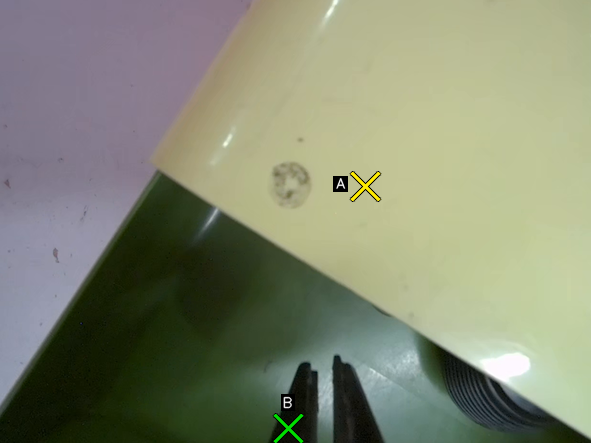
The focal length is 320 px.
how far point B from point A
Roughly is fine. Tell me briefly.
Roughly 0.05 metres.
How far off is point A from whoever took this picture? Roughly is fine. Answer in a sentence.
The depth is 0.07 metres.
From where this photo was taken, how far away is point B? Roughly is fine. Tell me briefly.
Roughly 0.07 metres from the viewpoint.
